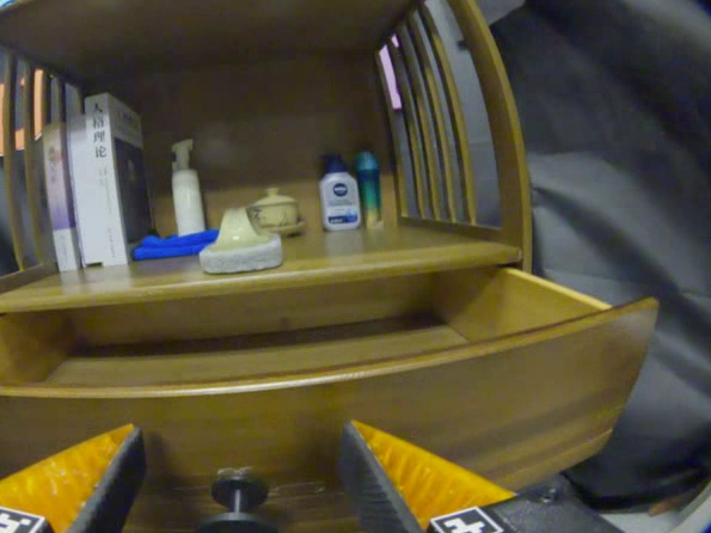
The spot at pixel x=317, y=414 is it farther from camera than the spot at pixel x=387, y=249?
Answer: no
From the camera, how far is the spot at pixel x=351, y=408? A rough figure will do. Say it as you would aloud.
Answer: fourteen centimetres
Figure out the depth difference between the spot at pixel x=504, y=173 and the closer spot at pixel x=460, y=507
A rough figure will do. Say it as you would aloud.
Answer: twenty-six centimetres
is the spot at pixel x=344, y=398 behind the spot at pixel x=271, y=166 depth-wise
Answer: no
